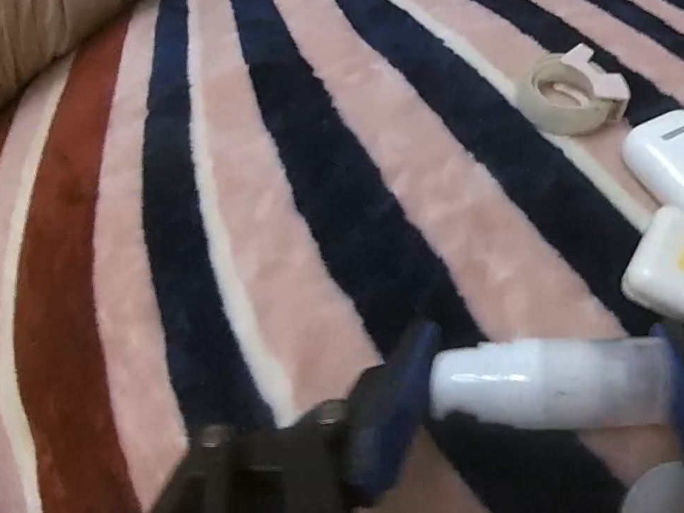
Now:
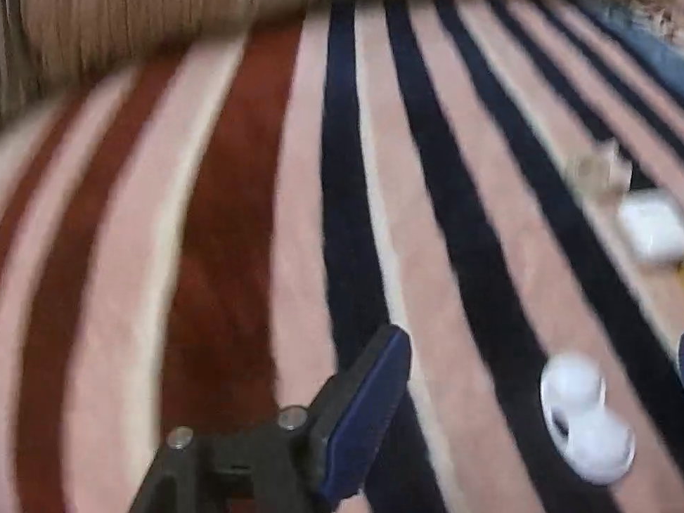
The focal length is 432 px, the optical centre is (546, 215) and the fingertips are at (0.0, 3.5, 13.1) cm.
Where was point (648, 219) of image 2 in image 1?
[679, 149]
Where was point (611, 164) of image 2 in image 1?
[586, 71]
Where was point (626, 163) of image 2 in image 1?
[608, 66]
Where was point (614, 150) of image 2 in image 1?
[583, 51]
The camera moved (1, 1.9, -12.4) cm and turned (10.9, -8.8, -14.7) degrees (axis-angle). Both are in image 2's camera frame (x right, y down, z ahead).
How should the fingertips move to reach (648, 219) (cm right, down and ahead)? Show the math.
Same point in image 1: (679, 149)
Lens distortion: small
Without the rotation = (679, 149) rotated by (-10.9, 8.8, 14.7) degrees = (757, 276)
Shift in x = 757 − 648 = 109 px
Pixels from centre = 757 − 546 = 211 px
Depth = (focal length × move right − pixels from centre × move ahead) / shift = (432 × 1 − 211 × (-12.4)) / 109 = (432 − (-2616.4)) / 109 = 3048.4 / 109 = 28.0 cm
Right of the camera = (x − centre x) × depth / focal length = (648 − 546) × 28.0 / 432 = 6.6 cm
Down from the camera = (y − centre y) × depth / focal length = (219 − 215) × 28.0 / 432 = 0.3 cm
Offset = (right, down, depth) − fingertips = (6.6, 0.3, 28.0) − (0.0, 3.5, 13.1) = (6.6, -3.2, 14.9) cm
Would the fingertips close on that exact spot? no
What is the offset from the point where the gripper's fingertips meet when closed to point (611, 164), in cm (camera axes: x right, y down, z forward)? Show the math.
Same point in image 1: (586, 71)
Lens distortion: small
Without the rotation = (586, 71) rotated by (-10.9, 8.8, 14.7) degrees = (676, 177)
Shift in x = 676 − 611 = 65 px
Pixels from centre = 676 − 546 = 130 px
Depth = (focal length × move right − pixels from centre × move ahead) / shift = (432 × 1 − 130 × (-12.4)) / 65 = (432 − (-1612)) / 65 = 2044 / 65 = 31.4 cm
Right of the camera = (x − centre x) × depth / focal length = (611 − 546) × 31.4 / 432 = 4.7 cm
Down from the camera = (y − centre y) × depth / focal length = (164 − 215) × 31.4 / 432 = -3.7 cm
Offset = (right, down, depth) − fingertips = (4.7, -3.7, 31.4) − (0.0, 3.5, 13.1) = (4.7, -7.2, 18.3) cm
Would the fingertips close on that exact spot? no
